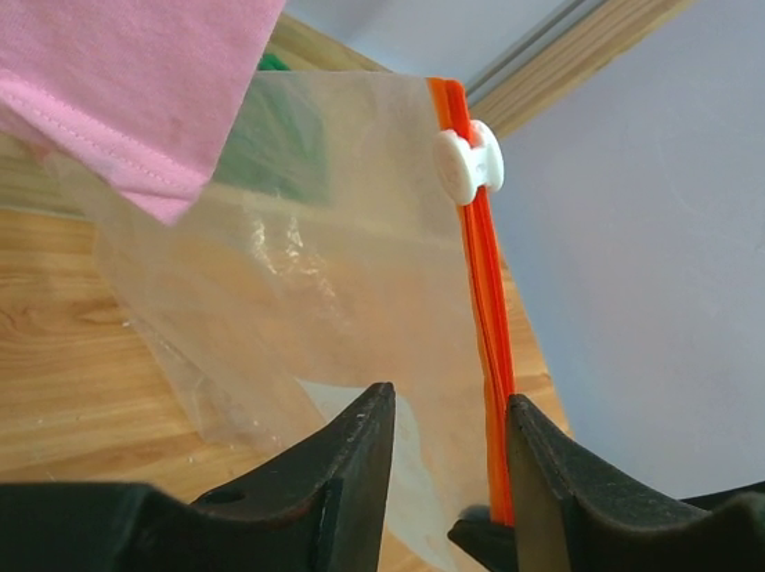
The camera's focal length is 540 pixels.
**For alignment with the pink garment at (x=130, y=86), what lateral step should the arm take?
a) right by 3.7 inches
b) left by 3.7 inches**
b

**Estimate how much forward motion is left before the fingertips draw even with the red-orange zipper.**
0.4 inches.

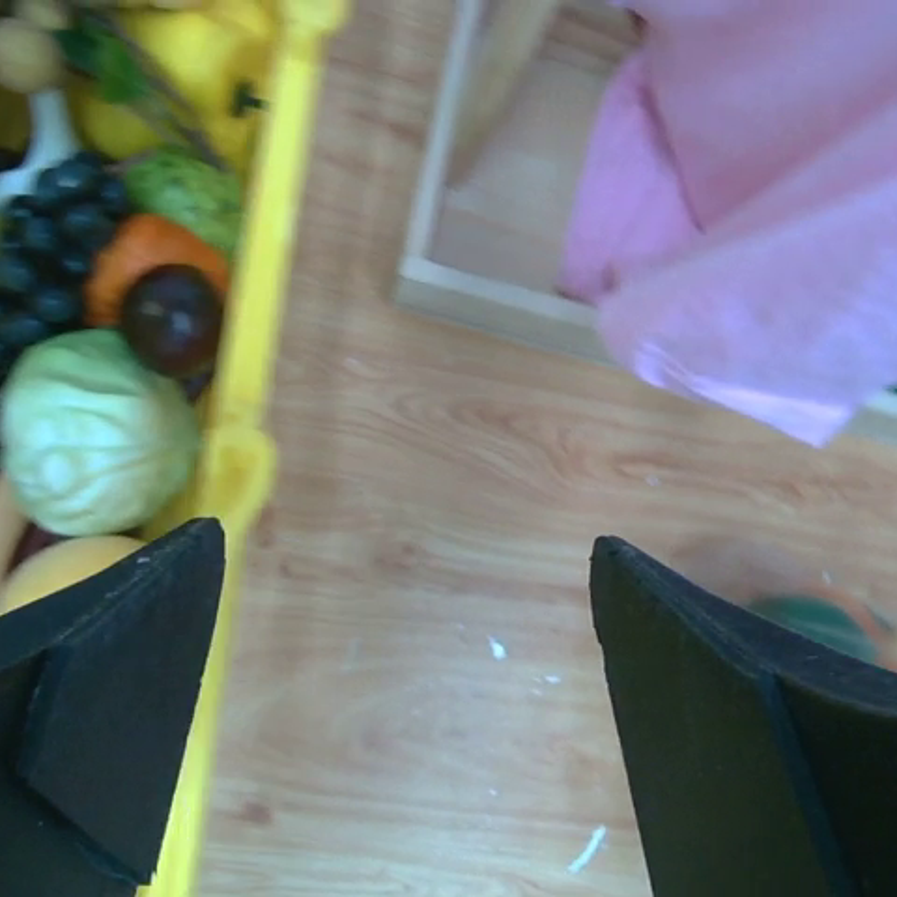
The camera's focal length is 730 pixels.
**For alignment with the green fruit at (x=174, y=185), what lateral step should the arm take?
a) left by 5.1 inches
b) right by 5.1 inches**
a

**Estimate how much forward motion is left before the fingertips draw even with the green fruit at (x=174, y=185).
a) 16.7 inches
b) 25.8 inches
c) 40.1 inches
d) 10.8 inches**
d

